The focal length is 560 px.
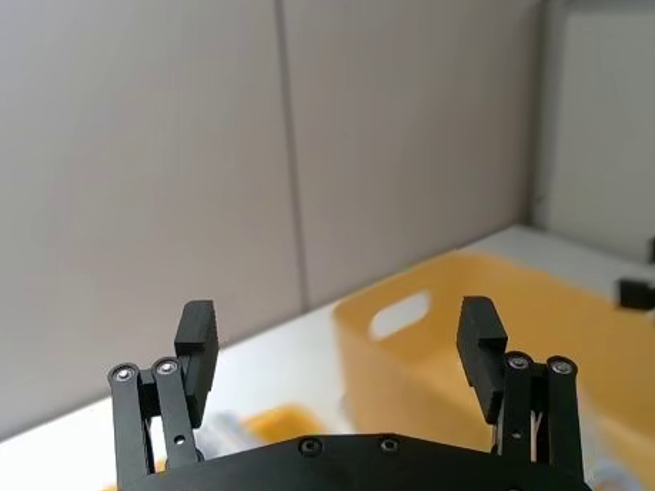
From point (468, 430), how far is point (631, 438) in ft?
0.704

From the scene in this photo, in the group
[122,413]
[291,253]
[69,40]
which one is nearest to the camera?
[122,413]

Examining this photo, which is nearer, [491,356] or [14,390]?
[491,356]

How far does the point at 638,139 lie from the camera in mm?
833

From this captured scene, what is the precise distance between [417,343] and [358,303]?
0.107m

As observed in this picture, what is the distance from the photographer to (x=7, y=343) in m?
0.503

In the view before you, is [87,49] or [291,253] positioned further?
[291,253]

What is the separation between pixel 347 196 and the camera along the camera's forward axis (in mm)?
752

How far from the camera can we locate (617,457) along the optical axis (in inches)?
18.82

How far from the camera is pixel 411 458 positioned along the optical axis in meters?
0.121

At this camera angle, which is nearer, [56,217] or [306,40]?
[56,217]

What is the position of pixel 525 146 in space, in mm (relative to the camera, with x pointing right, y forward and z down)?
(360, 1025, -180)

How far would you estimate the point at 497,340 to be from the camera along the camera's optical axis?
0.167 meters

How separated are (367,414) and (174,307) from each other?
0.248 metres

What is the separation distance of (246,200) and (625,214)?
2.005 feet

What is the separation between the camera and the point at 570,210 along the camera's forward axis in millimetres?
962

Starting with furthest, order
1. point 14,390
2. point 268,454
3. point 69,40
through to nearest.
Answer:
point 14,390 > point 69,40 > point 268,454

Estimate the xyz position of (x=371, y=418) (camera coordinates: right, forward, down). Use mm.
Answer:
(40, 506, 157)

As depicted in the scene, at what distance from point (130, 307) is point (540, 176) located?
0.740 metres

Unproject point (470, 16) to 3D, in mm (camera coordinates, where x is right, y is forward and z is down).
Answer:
(200, 793, -322)

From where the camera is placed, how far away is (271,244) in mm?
691

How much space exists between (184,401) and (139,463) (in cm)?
1.9

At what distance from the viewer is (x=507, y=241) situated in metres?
0.981
